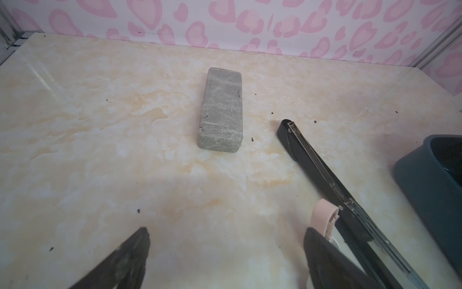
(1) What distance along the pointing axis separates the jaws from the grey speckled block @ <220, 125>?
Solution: 16.2 cm
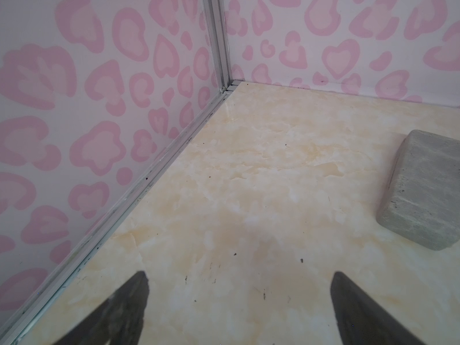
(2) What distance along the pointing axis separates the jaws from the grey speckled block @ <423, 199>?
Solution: 12.2 cm
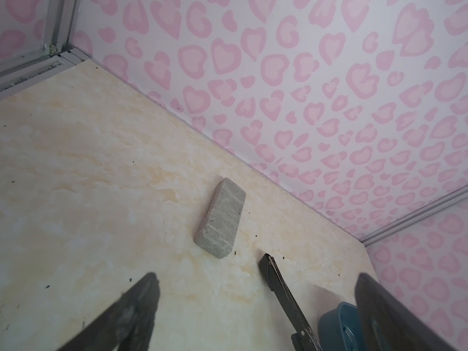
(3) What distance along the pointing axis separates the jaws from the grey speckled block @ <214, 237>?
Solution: 21.3 cm
